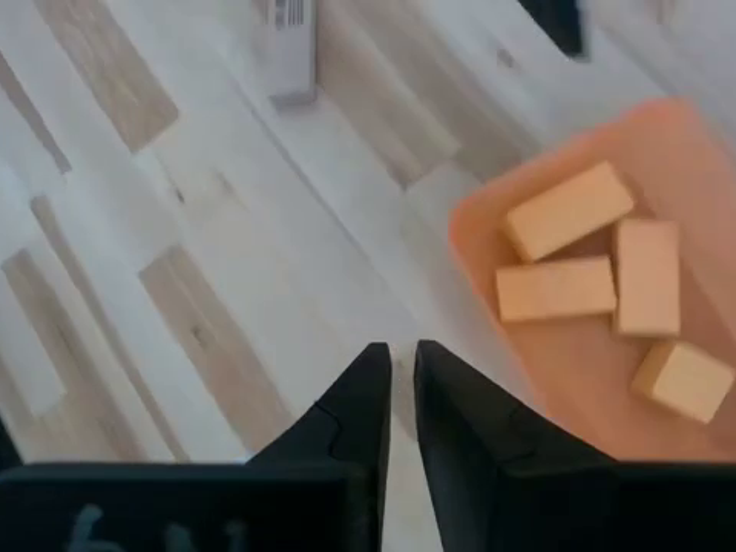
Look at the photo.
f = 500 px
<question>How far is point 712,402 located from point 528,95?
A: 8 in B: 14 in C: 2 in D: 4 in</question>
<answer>A</answer>
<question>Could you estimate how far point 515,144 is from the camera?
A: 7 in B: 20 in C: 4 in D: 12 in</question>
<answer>D</answer>
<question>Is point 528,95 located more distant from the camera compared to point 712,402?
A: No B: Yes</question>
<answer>B</answer>
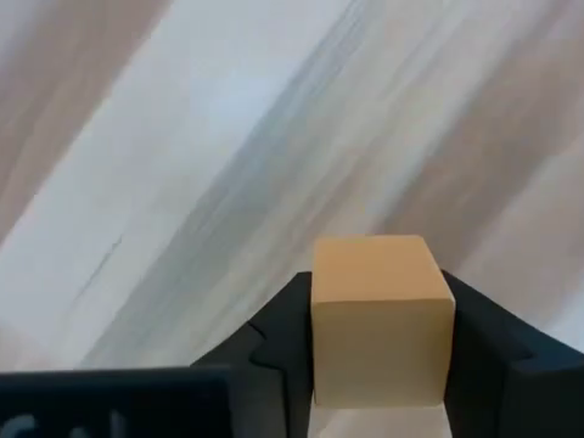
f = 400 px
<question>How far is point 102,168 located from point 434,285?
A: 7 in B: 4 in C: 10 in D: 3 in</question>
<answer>B</answer>
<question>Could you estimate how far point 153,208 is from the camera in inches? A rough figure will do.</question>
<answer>5 in</answer>
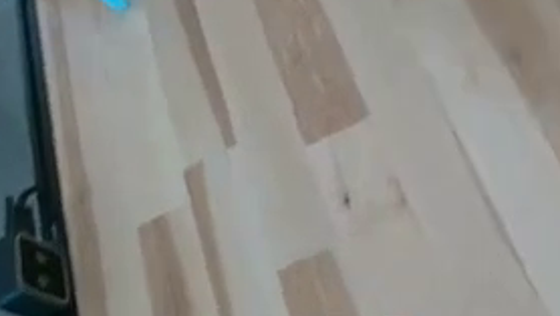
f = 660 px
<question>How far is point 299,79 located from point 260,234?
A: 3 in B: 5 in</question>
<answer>B</answer>
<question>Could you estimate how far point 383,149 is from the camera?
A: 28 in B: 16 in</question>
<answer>B</answer>
